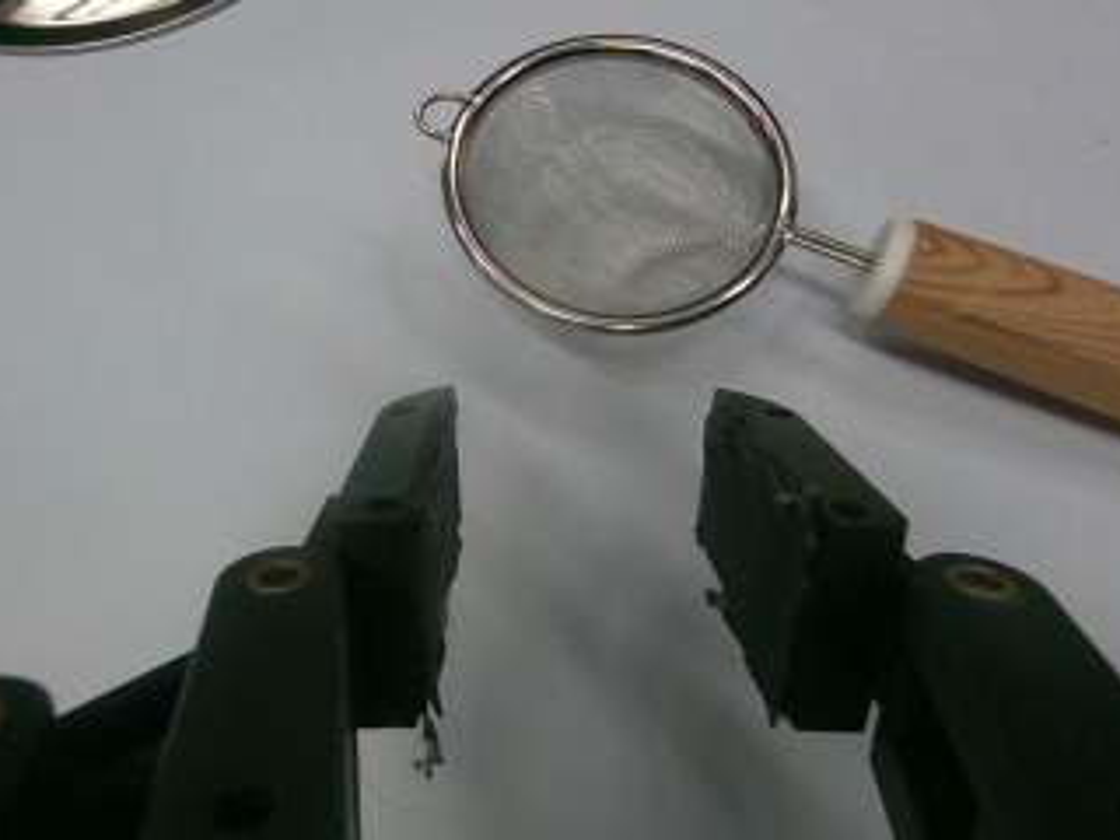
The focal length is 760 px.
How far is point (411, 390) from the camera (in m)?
0.163
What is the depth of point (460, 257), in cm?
17.9
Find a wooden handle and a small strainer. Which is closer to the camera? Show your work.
Wooden handle: at (1076, 337), depth ≈ 13.2 cm
Small strainer: at (617, 180), depth ≈ 17.5 cm
Comparison: 13.2 < 17.5
Closer: wooden handle
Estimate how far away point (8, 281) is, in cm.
18.4
